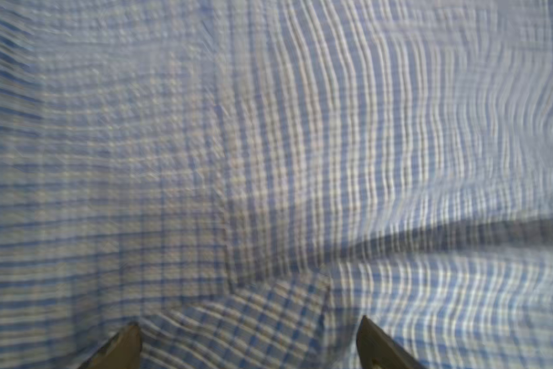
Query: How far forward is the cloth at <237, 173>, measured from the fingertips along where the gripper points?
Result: About 3.8 cm
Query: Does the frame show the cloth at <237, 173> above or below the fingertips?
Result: Above
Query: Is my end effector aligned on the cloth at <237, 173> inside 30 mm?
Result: Nope
